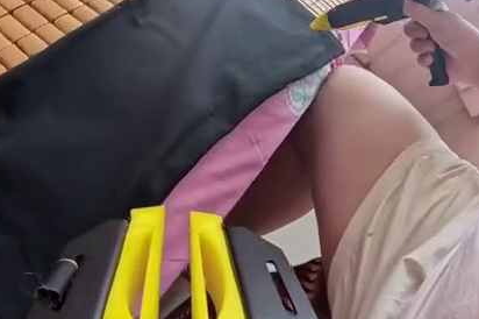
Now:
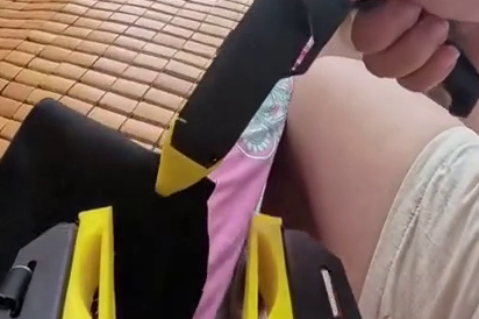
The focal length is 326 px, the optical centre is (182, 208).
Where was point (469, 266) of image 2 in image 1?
[434, 207]
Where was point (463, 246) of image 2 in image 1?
[432, 197]
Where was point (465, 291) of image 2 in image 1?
[430, 220]
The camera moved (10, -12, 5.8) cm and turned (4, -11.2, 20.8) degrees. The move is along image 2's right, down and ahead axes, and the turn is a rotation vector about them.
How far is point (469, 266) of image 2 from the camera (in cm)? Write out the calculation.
Same point in image 1: (434, 207)
Lens distortion: too large to triangulate
Estimated depth ≈ 16.3 cm
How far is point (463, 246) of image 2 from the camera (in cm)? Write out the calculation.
Same point in image 1: (432, 197)
Lens distortion: too large to triangulate
Estimated depth ≈ 17.2 cm
